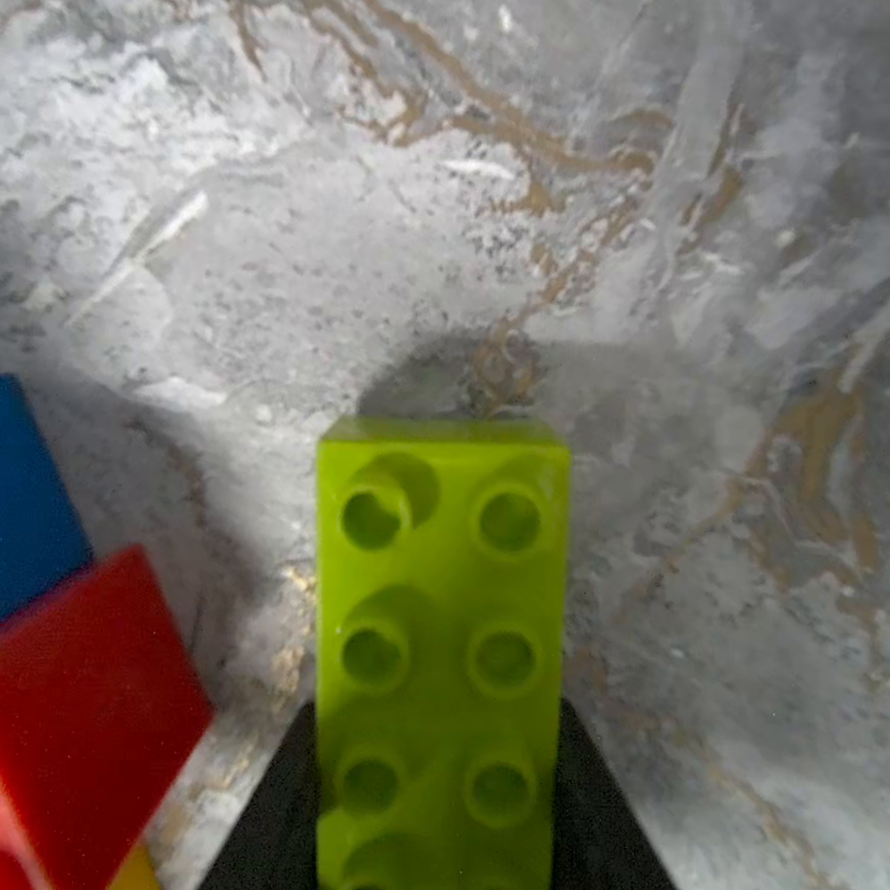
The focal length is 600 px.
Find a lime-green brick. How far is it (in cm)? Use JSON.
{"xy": [443, 511], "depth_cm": 7.3}
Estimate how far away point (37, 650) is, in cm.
7.4
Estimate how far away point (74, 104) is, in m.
0.093
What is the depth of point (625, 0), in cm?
8.7
